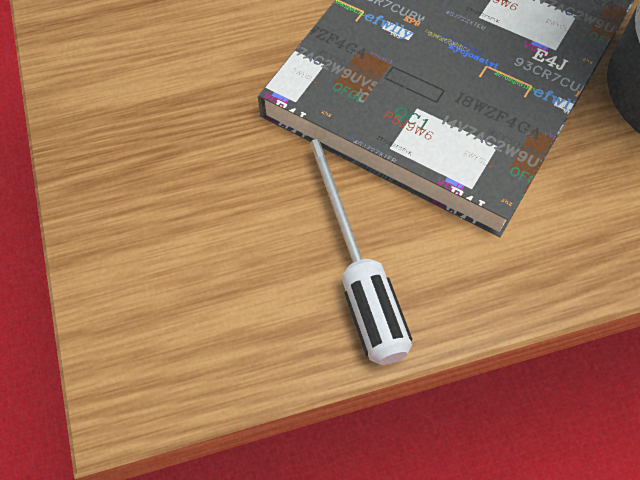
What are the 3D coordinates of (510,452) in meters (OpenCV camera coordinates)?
(0.250, 0.279, 0.961)

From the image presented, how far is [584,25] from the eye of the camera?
1.229ft

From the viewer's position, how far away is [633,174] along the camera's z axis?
13.97 inches

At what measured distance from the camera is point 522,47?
0.369m

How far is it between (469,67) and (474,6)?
0.041 m

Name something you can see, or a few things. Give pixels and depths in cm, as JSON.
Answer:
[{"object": "screwdriver", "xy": [367, 288], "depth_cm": 30.8}]

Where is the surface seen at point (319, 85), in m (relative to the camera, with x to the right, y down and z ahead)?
(0.000, -0.076, 0.359)

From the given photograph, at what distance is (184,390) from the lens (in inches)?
12.18

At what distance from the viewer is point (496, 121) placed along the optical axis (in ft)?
1.142

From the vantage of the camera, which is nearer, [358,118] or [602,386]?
[358,118]

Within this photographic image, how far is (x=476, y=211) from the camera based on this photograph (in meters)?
0.337

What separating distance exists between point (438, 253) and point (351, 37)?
0.121 meters

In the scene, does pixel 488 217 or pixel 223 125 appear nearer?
pixel 488 217

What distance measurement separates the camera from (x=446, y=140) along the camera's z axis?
344mm

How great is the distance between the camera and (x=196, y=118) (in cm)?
37.3

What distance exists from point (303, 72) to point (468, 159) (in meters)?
0.093

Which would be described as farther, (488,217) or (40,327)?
(40,327)
